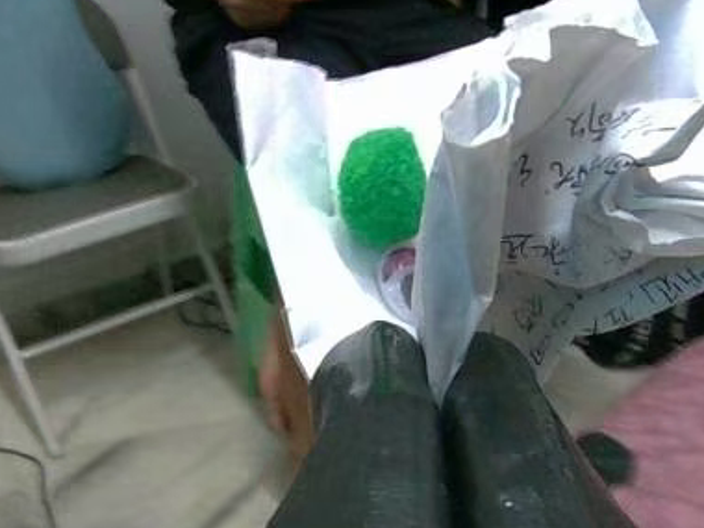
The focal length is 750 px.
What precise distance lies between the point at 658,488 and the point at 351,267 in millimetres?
497

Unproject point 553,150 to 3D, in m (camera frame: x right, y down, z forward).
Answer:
(0.028, -0.016, 0.106)

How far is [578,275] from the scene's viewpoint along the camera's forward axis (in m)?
0.112

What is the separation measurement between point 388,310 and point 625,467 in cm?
50.9

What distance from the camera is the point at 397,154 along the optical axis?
12.0 centimetres

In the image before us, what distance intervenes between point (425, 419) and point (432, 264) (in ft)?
0.085

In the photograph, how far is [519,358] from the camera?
87mm

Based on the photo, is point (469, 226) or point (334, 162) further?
point (334, 162)

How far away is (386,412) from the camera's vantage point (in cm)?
7.0

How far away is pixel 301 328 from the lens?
104mm

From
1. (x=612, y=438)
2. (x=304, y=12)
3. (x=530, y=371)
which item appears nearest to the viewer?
(x=530, y=371)

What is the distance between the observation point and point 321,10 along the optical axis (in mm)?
954

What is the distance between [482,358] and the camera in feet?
0.279

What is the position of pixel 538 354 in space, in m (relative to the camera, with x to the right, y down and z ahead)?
(0.030, 0.015, 0.120)

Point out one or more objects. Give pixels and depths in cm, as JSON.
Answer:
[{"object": "crumpled white paper", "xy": [590, 150], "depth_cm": 10.6}]

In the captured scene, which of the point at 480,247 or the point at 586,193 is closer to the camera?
the point at 480,247

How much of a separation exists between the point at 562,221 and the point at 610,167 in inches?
0.43

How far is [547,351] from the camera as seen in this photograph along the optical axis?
0.394ft
